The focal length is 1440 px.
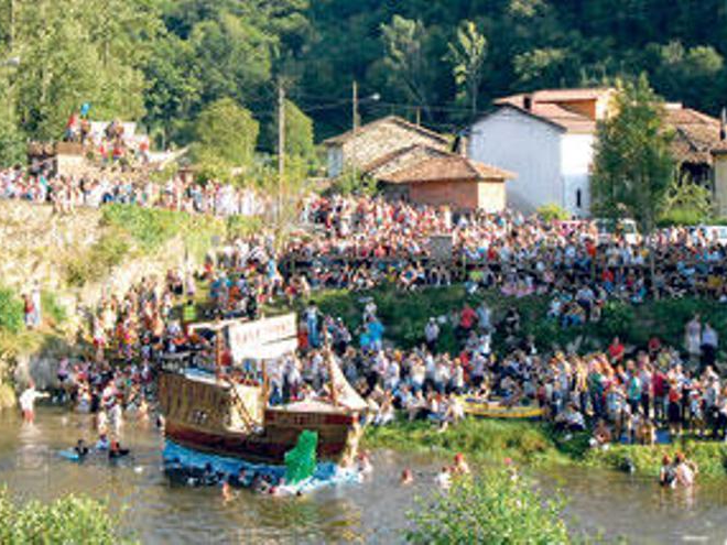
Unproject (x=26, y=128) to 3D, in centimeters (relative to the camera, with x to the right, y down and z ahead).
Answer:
(-1517, -651, 6464)

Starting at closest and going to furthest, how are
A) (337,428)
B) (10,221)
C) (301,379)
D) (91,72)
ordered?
(337,428) < (301,379) < (10,221) < (91,72)

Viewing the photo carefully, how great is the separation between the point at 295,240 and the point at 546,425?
16471 mm

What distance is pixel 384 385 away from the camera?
37.7 metres

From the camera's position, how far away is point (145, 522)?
28.9 m

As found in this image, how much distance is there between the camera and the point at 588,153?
68673 millimetres

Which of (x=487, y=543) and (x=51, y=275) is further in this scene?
(x=51, y=275)

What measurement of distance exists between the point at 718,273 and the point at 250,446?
614 inches

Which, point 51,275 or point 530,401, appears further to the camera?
point 51,275

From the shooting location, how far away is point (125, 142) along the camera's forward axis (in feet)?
181

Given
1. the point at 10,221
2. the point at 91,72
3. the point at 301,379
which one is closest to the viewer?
the point at 301,379

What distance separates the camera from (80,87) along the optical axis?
6366 centimetres

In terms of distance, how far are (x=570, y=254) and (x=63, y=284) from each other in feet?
52.0

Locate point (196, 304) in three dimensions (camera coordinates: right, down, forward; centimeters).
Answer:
(-532, 102, 4584)

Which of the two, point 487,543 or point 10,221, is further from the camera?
point 10,221

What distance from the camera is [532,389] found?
36.7 m

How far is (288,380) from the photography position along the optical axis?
3747cm

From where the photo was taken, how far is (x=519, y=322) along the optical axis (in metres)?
40.6

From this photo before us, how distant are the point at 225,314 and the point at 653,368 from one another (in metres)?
14.9

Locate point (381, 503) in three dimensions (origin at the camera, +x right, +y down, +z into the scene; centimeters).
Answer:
(38, 487, 3033)

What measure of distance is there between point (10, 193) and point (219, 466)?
16394 mm

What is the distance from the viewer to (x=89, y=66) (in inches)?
2510

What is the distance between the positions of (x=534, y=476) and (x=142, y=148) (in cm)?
2846
